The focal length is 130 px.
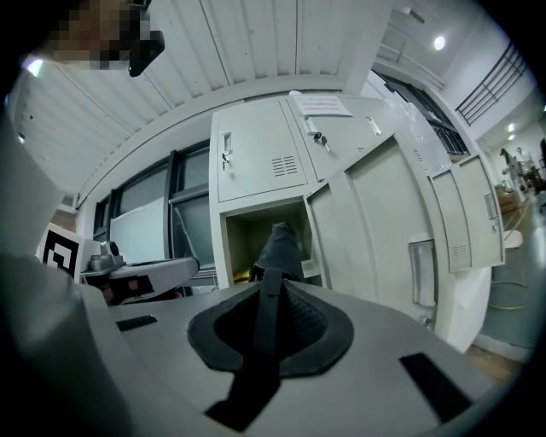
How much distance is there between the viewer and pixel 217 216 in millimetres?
346

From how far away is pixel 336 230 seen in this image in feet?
0.836

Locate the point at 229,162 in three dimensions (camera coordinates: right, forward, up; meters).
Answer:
(-0.141, 0.379, 0.175)

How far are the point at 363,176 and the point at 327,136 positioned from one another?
27.1 cm

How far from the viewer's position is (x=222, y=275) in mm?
312

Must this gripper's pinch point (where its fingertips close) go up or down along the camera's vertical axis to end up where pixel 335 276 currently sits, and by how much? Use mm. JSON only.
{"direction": "down", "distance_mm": 85}

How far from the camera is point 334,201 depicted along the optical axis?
243 millimetres

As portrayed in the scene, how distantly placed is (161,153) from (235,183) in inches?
69.98

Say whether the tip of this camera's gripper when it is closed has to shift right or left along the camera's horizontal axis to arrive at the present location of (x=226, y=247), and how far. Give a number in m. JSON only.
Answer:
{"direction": "left", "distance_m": 0.126}

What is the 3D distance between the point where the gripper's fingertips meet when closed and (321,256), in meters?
0.238

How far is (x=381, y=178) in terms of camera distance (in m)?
0.152

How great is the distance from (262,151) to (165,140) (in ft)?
5.271

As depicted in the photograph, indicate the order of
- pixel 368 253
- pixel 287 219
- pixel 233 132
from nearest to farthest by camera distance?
pixel 368 253, pixel 233 132, pixel 287 219

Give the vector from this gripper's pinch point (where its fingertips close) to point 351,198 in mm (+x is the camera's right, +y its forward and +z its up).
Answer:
(142, 99, 87)

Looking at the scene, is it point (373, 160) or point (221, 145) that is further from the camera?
point (221, 145)

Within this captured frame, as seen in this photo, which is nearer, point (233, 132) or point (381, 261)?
point (381, 261)

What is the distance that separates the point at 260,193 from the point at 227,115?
0.390 metres

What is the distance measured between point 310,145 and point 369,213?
288 mm

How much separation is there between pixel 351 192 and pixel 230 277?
0.349 metres

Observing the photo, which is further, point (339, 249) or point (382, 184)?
point (339, 249)

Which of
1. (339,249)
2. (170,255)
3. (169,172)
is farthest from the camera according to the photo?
(169,172)

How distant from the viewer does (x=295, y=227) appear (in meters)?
0.712

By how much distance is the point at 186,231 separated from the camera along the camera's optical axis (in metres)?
1.154

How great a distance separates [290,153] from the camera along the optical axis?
0.367 m

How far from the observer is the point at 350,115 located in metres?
0.384

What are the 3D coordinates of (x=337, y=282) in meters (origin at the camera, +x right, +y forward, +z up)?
(0.146, 0.263, -0.151)

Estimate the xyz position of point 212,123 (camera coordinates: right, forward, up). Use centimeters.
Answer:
(-25.0, 42.7, 38.6)
